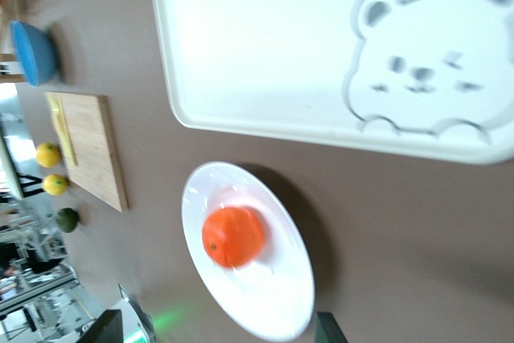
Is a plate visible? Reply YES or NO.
YES
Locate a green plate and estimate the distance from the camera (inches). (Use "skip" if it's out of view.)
skip
